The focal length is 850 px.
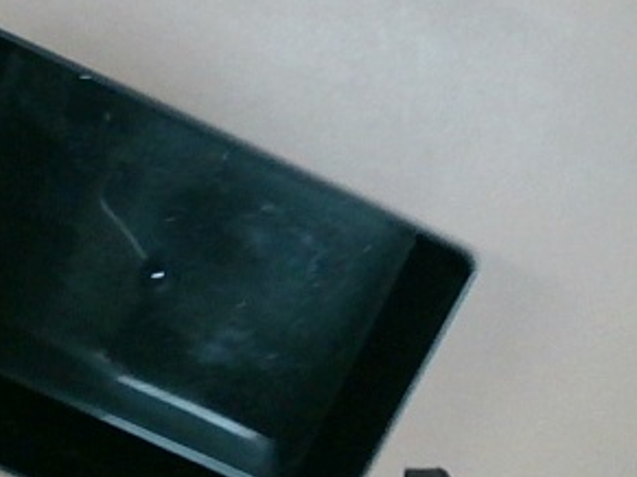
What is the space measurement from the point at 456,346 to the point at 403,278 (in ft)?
0.220

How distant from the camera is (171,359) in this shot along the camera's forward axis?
0.597 meters

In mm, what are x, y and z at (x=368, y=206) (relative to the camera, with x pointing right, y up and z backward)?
(33, 22, -584)

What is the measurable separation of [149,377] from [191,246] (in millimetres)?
100

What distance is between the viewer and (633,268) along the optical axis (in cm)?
61.1

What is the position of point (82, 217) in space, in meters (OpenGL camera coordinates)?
(-0.162, 0.014, -0.568)

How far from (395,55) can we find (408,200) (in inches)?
3.85

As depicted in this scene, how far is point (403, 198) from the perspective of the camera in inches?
23.06

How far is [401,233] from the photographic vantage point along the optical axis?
59.1 centimetres

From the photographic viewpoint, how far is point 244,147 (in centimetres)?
56.0

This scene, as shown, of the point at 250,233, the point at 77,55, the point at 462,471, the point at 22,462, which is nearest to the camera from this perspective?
the point at 22,462

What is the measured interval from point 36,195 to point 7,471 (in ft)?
0.592

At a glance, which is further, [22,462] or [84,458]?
[84,458]

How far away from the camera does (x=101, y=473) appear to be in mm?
540

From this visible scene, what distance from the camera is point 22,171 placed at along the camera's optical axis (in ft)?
1.827

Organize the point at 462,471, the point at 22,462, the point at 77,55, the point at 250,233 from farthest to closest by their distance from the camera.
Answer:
the point at 462,471 > the point at 250,233 > the point at 77,55 > the point at 22,462

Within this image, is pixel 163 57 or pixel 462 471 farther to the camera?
pixel 462 471

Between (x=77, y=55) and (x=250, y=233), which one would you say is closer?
(x=77, y=55)

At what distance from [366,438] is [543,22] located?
11.48 inches

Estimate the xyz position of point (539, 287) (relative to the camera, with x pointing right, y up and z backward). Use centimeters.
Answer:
(14.9, -3.3, -60.8)

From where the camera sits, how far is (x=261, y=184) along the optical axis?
0.574 m

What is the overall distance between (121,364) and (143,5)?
0.250 meters

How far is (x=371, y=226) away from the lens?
0.588 metres
